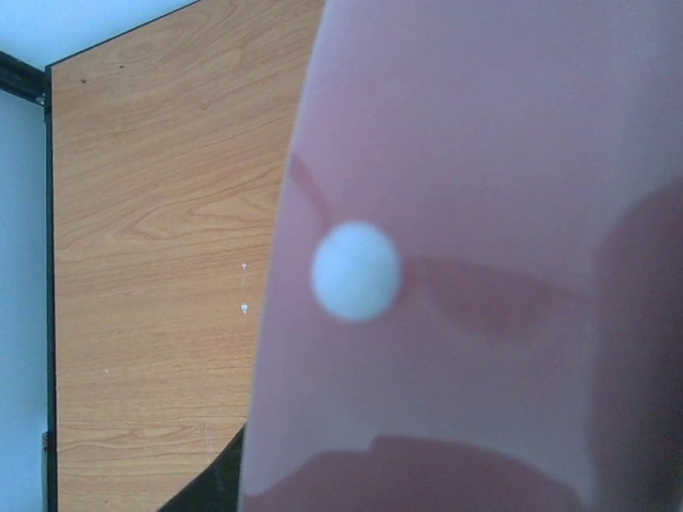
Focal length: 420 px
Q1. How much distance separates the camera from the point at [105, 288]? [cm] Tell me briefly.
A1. The camera sees the point at [105, 288] at a depth of 39.4 cm.

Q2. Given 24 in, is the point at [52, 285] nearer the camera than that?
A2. yep

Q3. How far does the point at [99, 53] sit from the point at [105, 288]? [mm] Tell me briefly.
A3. Between the point at [105, 288] and the point at [99, 53], the distance is 243 mm.

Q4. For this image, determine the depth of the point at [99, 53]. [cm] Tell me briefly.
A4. From the lens, the point at [99, 53] is about 42.6 cm away.

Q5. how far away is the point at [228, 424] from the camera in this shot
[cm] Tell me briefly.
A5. Looking through the camera, the point at [228, 424] is about 33.3 cm away.

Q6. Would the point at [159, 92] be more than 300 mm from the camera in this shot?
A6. yep

